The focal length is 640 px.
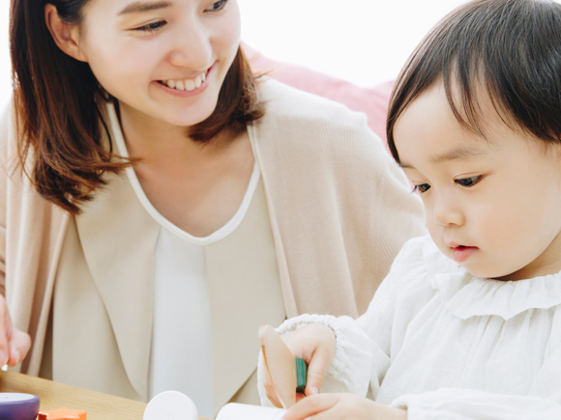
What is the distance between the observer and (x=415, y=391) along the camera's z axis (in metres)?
0.62

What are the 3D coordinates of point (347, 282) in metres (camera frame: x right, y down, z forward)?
(0.12, 0.13, 1.11)

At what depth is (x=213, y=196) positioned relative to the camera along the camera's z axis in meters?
1.15

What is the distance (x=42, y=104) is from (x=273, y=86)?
43 centimetres

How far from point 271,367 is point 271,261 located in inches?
23.1

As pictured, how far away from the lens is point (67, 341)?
1088 millimetres

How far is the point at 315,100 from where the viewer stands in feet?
3.94

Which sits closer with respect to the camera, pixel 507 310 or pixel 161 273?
pixel 507 310

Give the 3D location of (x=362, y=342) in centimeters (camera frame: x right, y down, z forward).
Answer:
(9, 14, 68)

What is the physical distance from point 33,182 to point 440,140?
753 millimetres

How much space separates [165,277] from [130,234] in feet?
0.33

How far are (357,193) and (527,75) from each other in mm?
598

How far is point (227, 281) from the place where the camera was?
3.57ft

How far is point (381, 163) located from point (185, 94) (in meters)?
0.38

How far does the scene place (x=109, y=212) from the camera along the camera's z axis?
1.10m

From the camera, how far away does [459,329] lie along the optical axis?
63 cm

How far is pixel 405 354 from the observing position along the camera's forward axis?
0.66 metres

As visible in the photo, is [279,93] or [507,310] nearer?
[507,310]

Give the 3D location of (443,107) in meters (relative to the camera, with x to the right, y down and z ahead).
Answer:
(0.14, -0.09, 0.57)

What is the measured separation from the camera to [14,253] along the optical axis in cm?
112

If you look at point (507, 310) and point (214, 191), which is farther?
point (214, 191)
